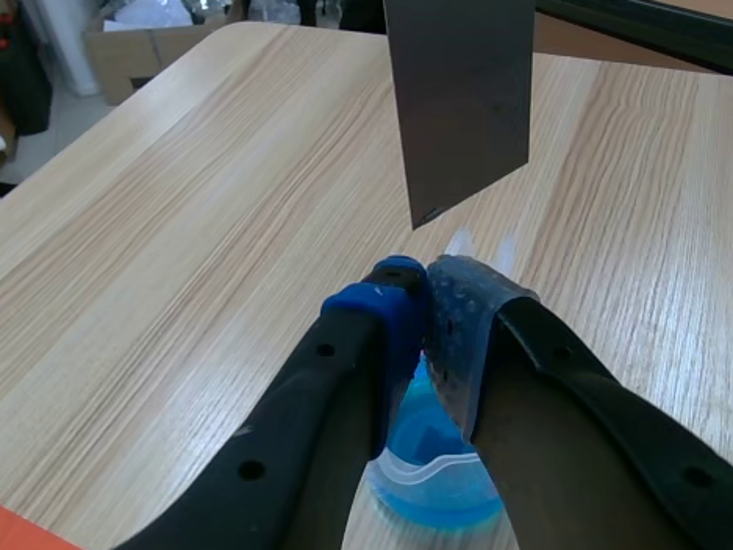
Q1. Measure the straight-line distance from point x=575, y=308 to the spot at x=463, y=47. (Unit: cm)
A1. 24.8

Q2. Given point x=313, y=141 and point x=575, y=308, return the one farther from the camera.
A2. point x=313, y=141

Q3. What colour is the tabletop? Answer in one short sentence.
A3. The tabletop is a light wood colour.

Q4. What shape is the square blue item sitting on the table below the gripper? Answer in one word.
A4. Round

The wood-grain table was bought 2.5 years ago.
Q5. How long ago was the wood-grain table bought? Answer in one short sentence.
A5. The table was bought 2.5 years ago.

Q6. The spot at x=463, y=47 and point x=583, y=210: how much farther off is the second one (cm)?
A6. 27.5

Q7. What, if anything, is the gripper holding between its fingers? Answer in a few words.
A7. Nothing that can be seen

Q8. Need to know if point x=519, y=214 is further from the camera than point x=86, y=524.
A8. Yes

